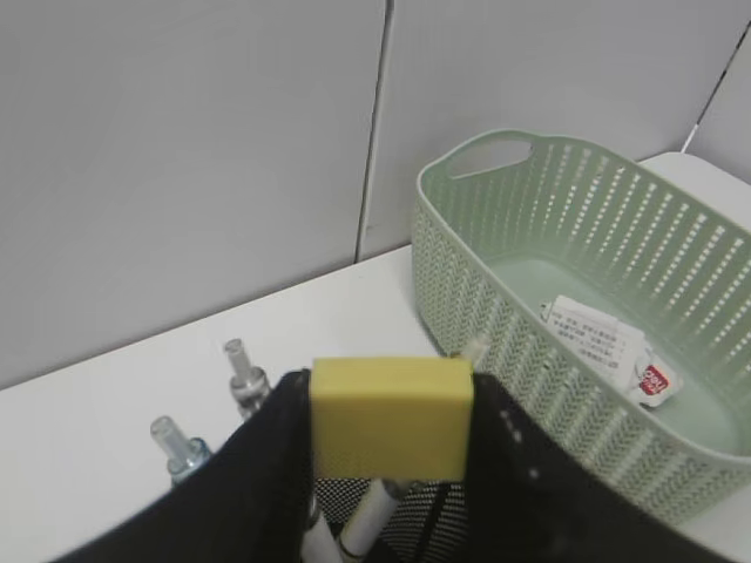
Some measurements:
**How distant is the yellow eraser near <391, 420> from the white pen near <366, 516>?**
Approx. 0.093 metres.

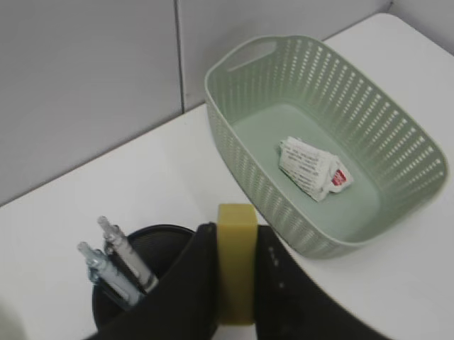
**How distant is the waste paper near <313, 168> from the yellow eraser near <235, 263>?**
Approx. 0.265 metres.

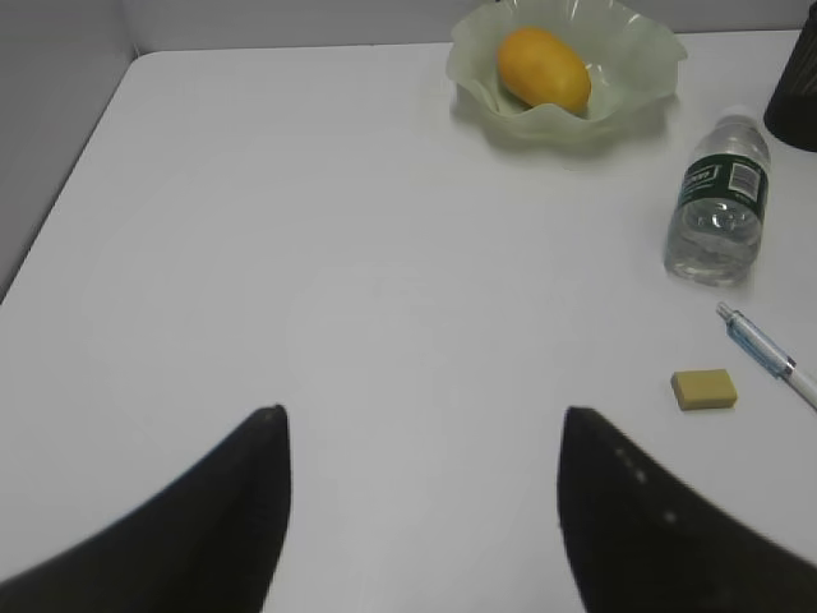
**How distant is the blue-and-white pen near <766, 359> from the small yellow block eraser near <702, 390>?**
Approx. 0.057 metres.

